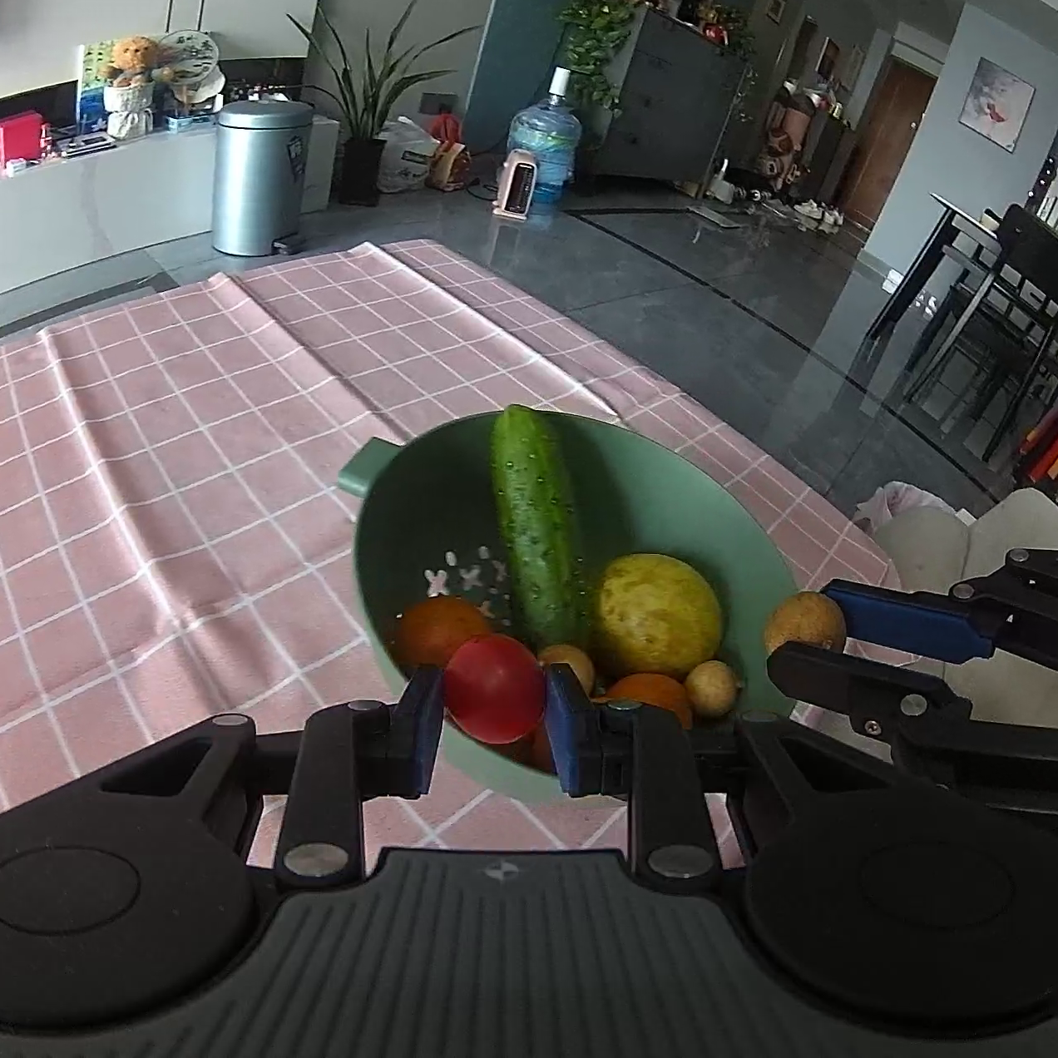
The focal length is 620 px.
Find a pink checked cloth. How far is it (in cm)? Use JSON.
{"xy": [97, 526], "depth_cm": 29.1}
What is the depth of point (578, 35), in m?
2.010
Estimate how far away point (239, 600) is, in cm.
28.4
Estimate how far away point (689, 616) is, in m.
0.269
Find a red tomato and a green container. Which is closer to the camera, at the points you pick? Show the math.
Red tomato: at (495, 676), depth ≈ 14.8 cm
Green container: at (425, 534), depth ≈ 29.9 cm
Compare the depths: 14.8 < 29.9
Answer: red tomato
